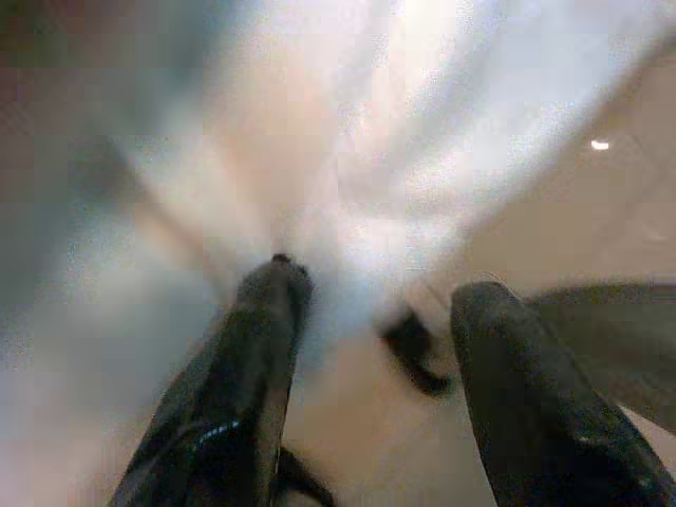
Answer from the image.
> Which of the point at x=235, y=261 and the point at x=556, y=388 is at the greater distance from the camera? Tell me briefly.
the point at x=235, y=261
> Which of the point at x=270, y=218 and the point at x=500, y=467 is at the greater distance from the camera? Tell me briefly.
the point at x=270, y=218
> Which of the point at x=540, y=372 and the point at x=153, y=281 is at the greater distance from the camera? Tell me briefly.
the point at x=153, y=281
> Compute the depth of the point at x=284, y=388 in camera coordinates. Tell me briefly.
About 7.3cm.
